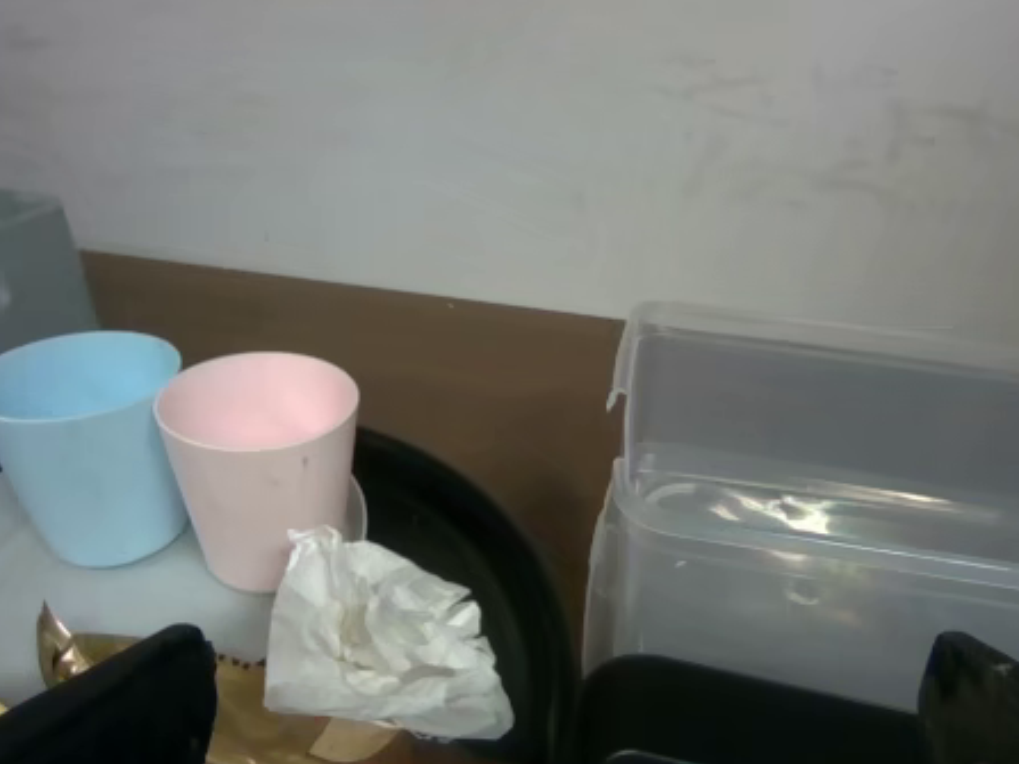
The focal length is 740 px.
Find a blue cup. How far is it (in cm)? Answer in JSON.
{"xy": [60, 395], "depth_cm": 31.7}
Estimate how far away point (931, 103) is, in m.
0.517
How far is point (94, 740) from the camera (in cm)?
7.2
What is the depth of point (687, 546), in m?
0.233
